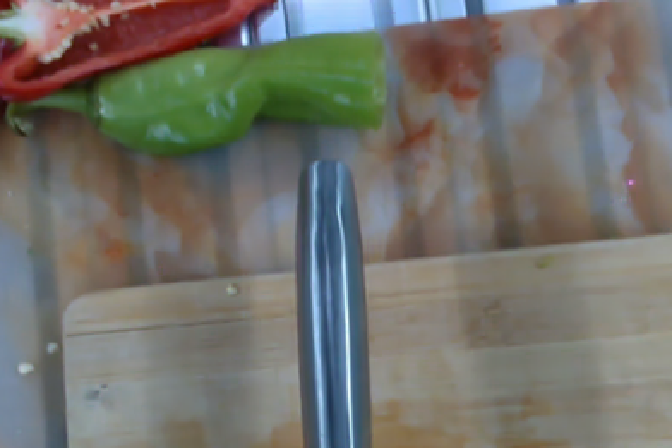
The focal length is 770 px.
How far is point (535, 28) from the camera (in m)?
0.34
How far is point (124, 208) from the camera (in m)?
0.34
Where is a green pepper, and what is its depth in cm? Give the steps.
Location: (179, 105)
Opposite edges: (14, 126), (384, 75)
Span in the image = √((384 − 14)² + (126 − 75)²) = 373 px
True span ≈ 15.2 cm
Depth = focal length × true span ÷ span in the image = 770 × 15.2 ÷ 373 = 31.4 cm
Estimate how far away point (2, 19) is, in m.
0.30
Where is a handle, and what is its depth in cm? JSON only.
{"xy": [335, 412], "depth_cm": 15.5}
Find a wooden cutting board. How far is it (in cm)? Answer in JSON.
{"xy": [633, 383], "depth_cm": 30.1}
